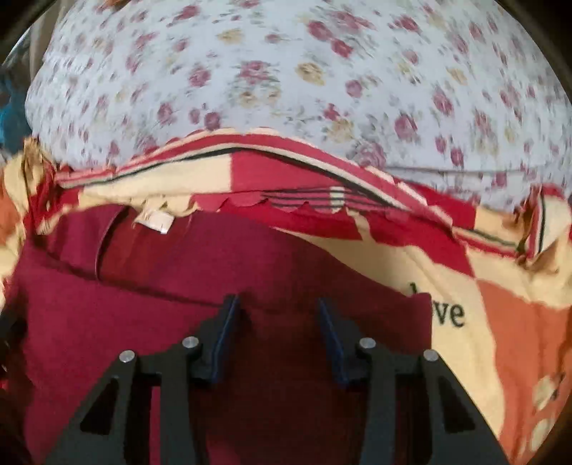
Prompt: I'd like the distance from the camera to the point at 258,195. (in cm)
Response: 19.6 cm

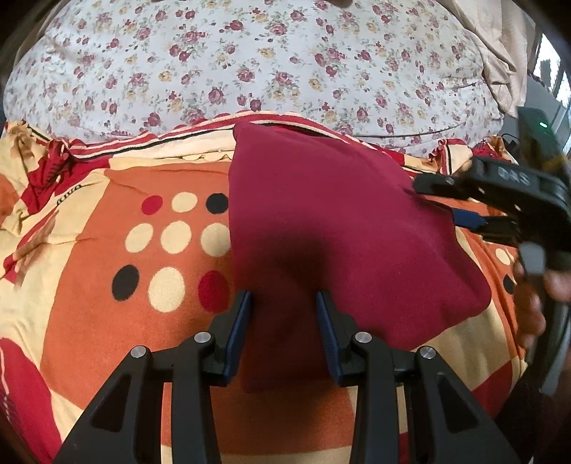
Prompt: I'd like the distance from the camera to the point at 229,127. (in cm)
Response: 30.7 cm

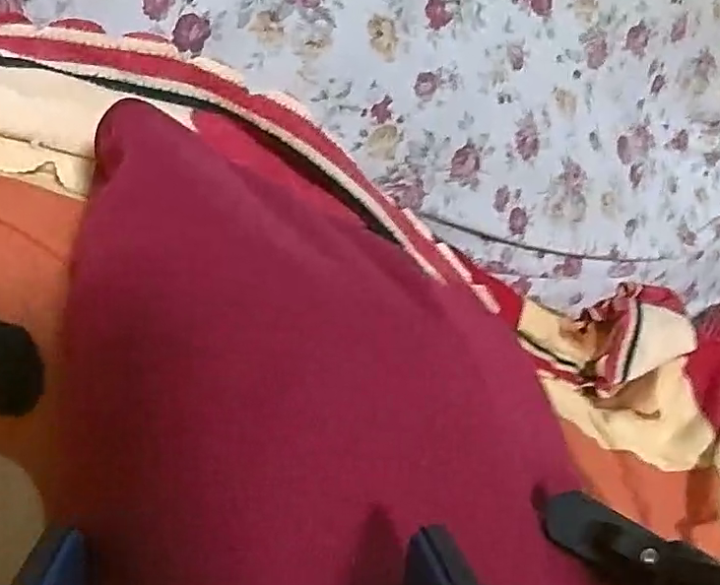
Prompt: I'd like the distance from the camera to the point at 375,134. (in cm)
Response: 34.9 cm

